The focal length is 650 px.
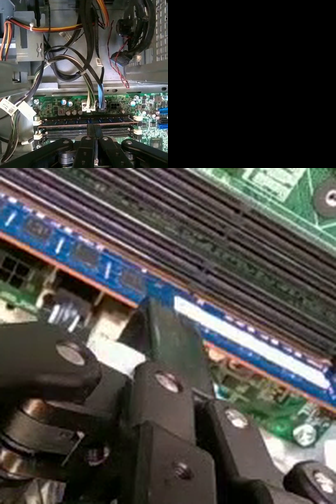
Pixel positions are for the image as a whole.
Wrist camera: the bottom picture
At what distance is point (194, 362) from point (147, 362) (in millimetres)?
19

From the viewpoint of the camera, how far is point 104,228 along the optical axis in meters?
0.197

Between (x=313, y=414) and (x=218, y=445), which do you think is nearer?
(x=218, y=445)

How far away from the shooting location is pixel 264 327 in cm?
21.3

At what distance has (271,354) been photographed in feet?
0.647

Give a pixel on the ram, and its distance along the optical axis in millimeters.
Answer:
(104, 269), 184 millimeters

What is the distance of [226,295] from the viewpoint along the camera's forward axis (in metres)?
0.207

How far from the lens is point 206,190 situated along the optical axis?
194mm

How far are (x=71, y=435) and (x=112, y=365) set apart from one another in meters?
0.026

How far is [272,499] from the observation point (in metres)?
0.098

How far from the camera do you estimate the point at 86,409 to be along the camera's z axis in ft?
0.364

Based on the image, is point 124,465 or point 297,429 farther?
point 297,429

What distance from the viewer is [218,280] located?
20.7cm

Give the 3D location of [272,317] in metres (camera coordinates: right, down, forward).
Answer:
(0.033, -0.006, 0.212)

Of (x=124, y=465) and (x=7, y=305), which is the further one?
(x=7, y=305)

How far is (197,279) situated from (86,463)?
10.4cm

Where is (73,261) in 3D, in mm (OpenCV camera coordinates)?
(-26, -20, 177)

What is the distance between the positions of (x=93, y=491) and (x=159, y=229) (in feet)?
0.369
